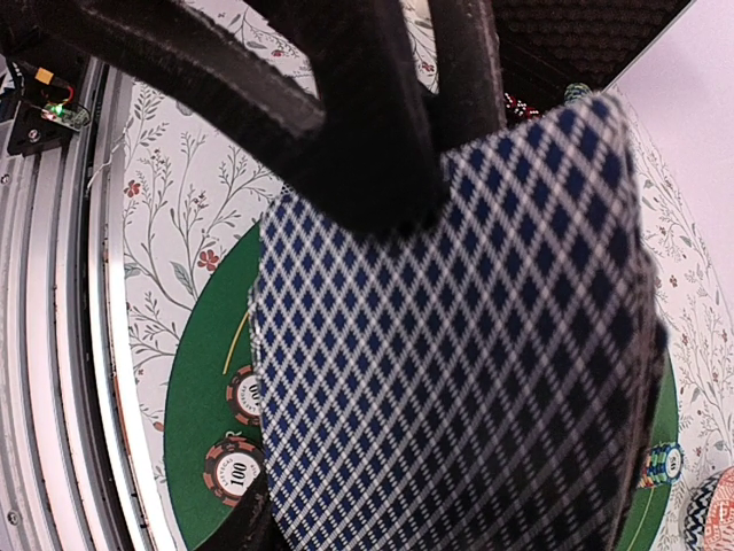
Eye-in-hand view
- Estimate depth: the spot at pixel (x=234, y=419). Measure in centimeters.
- 22.9 cm.
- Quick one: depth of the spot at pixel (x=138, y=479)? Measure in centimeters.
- 21.1 cm.
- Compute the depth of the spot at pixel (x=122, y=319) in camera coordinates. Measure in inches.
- 9.2 in.
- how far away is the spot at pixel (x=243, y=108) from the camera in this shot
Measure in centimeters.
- 4.9 cm.
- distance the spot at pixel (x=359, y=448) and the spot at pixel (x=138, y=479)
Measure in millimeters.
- 250 mm.
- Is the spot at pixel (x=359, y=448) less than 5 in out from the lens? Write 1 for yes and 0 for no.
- 1
